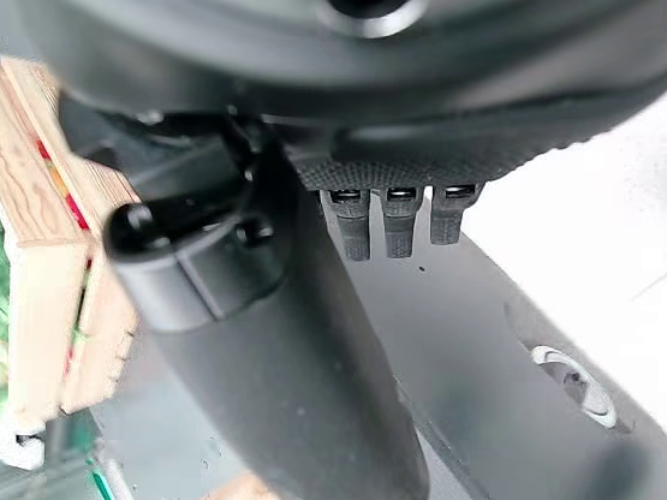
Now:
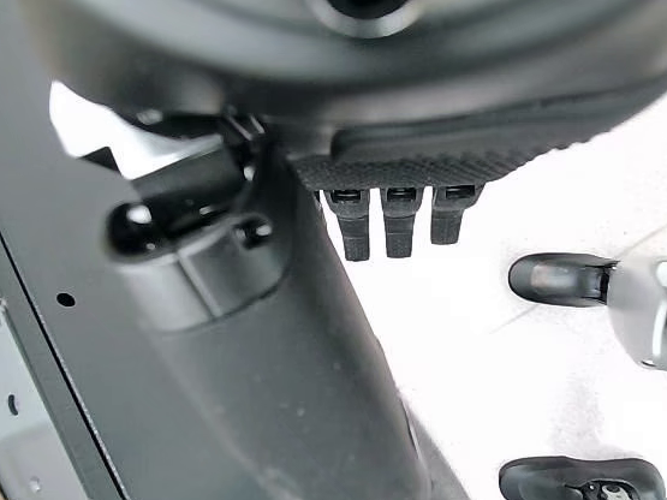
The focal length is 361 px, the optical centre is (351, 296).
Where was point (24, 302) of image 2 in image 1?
hidden
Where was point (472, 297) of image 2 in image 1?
[645, 233]
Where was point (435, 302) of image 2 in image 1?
[601, 246]
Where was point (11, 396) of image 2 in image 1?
hidden
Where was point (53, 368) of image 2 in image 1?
hidden
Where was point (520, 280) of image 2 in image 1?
out of view
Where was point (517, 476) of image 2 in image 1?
out of view
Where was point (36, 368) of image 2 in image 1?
hidden
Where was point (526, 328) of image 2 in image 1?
out of view
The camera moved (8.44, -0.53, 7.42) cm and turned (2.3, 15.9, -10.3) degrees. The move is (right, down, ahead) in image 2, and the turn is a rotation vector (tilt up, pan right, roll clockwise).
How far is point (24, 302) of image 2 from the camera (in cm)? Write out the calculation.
Same point in image 1: hidden, so can't triangulate
Depth by eye ≈ 25.4 cm
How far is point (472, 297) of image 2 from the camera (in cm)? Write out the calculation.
Same point in image 1: (645, 233)
Lens distortion: small
With the camera's turn undone = (645, 233) rotated by (-2.3, -15.9, 10.3) degrees = (510, 293)
Parallax in x = 510 - 472 = 38 px
Pixels from centre = 510 - 351 = 159 px
Depth = (focal length · move right - pixels from centre · move ahead) / parallax = (361 · 8.44 - 159 · 7.42) / 38 = (3046.84 - 1179.78) / 38 = 1867.06 / 38 = 49.1 cm
